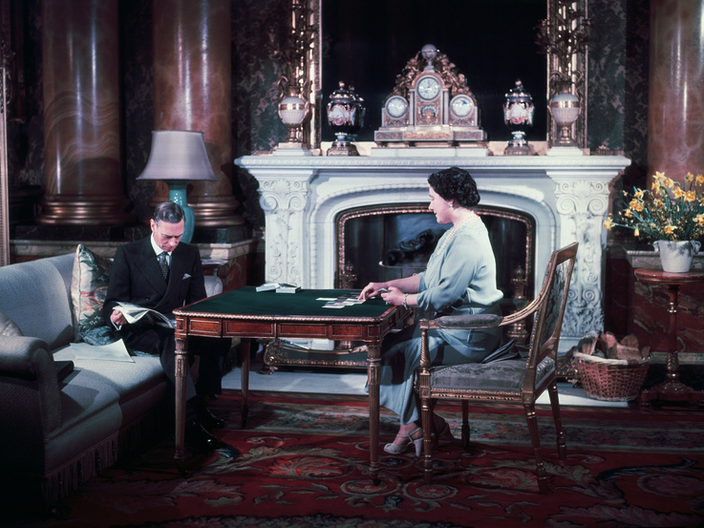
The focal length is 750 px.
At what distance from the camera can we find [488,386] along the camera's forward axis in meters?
3.21

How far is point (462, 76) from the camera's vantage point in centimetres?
550

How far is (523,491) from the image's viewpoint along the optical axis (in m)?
3.20

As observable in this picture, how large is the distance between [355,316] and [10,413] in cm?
143

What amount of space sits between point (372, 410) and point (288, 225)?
102 inches

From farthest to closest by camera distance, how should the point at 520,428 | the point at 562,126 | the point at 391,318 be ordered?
the point at 562,126 → the point at 520,428 → the point at 391,318

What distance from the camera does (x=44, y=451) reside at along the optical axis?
9.56 ft

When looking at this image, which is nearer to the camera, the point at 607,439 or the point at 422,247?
the point at 607,439

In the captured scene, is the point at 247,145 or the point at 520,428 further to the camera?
the point at 247,145

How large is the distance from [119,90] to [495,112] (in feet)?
9.69

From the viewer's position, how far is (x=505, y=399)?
3.22m

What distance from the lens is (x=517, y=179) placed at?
17.6 feet

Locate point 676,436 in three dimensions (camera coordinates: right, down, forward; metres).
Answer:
(1.72, 0.91, 3.97)

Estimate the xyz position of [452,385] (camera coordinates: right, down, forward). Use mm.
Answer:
(436, 528, 3258)

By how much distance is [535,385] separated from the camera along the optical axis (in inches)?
127

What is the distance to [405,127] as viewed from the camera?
5566 mm

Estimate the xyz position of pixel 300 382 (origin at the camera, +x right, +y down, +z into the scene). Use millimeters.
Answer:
(-357, 820, 5173)

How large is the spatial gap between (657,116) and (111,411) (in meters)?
4.01

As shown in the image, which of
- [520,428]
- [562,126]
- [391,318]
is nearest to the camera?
[391,318]

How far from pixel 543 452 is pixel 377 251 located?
2.48 metres

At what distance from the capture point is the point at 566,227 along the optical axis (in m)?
5.23

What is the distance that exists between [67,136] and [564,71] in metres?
3.67

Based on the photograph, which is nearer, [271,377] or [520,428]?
[520,428]
